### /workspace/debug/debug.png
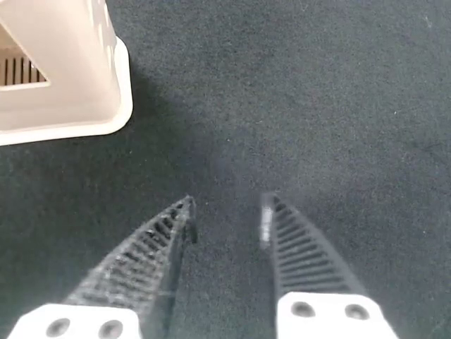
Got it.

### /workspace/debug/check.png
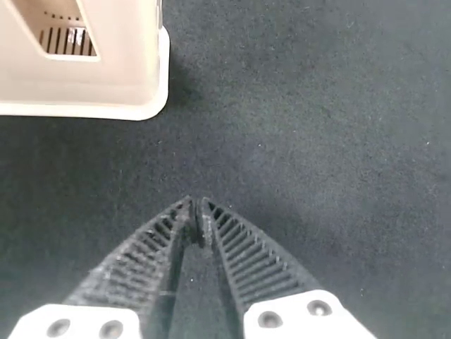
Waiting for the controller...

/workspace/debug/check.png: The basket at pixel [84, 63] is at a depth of 134 millimetres.
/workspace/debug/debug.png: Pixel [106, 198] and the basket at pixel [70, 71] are 71 millimetres apart.
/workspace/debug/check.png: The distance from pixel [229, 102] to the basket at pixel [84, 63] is 85 millimetres.
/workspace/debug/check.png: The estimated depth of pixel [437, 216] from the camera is 190 millimetres.
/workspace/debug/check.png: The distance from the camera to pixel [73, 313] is 77 millimetres.
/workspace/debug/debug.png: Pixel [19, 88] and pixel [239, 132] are 113 millimetres apart.
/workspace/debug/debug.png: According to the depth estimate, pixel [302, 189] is 186 millimetres from the camera.
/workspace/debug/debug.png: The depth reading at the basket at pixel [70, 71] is 135 millimetres.
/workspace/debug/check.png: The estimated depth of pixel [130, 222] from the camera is 166 millimetres.
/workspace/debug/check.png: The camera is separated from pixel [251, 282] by 90 millimetres.
